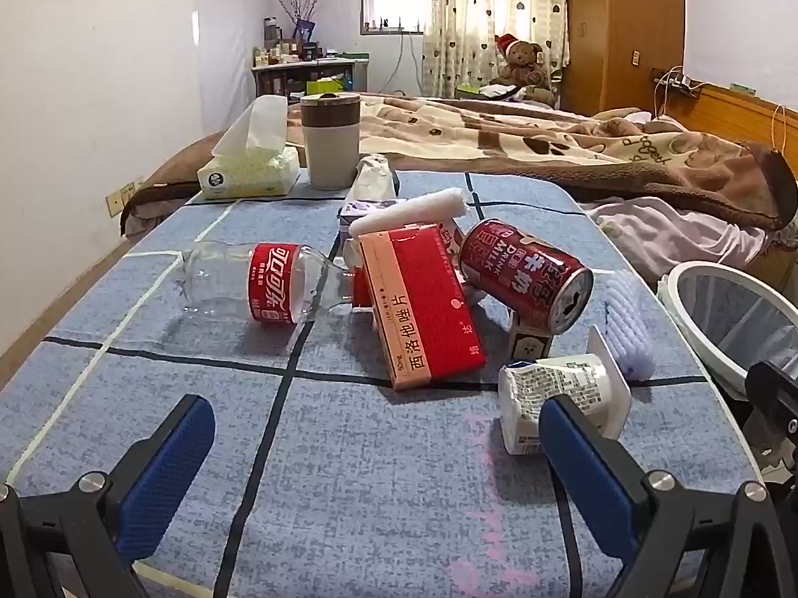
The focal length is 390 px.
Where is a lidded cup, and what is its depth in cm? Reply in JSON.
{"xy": [331, 141], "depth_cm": 50.9}
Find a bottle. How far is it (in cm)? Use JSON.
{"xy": [254, 285], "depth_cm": 26.2}
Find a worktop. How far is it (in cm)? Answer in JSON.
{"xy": [383, 475], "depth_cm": 18.6}
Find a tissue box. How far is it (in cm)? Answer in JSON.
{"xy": [249, 169], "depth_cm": 50.6}
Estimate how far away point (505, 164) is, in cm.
80.1
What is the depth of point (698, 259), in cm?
60.8
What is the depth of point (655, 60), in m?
1.516
